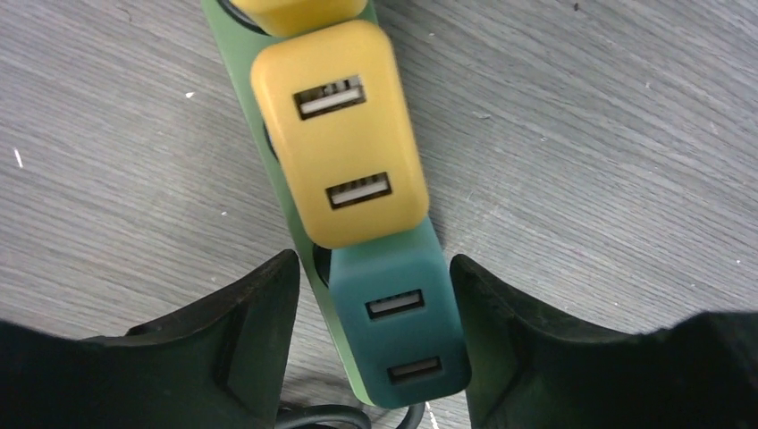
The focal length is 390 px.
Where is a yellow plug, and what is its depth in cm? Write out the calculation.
Pixel: (324, 78)
Opposite edges: (312, 32), (369, 240)
Size in the image = √((369 - 312)² + (240 - 32)²) = 216 px
Real size ≈ 3.9 cm
Distance from the camera = focal length · real size / size in the image = 390 · 3.9 / 216 = 7.0 cm
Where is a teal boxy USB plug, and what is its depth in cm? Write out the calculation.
Pixel: (391, 286)
Opposite edges: (347, 337), (454, 300)
Size in the image = √((454 - 347)² + (337 - 300)²) = 113 px
Real size ≈ 2.5 cm
Distance from the camera = focal length · real size / size in the image = 390 · 2.5 / 113 = 8.6 cm
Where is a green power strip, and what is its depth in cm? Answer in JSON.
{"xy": [240, 42], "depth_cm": 10.8}
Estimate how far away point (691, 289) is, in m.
0.18
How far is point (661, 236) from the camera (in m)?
0.17
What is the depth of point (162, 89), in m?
0.14
